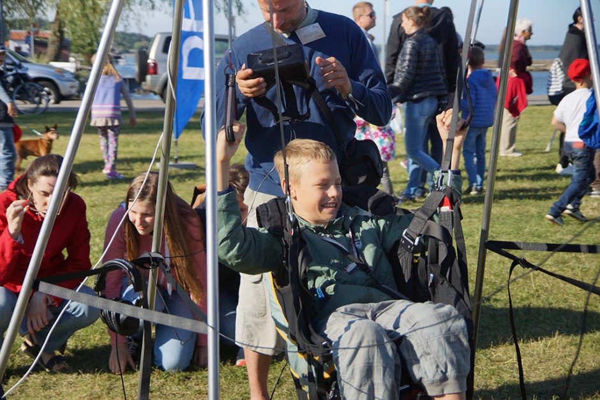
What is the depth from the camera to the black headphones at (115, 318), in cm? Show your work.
Edge pixels: (121, 259), (118, 334)
True size parallel to the image plane ≈ 23.6 cm
Apparent size = √((121 − 118)² + (334 − 259)²) = 75 px
Focal length ≈ 700 px
Depth = focal length × true size / apparent size = 700 × 23.6 / 75 = 220.3 cm
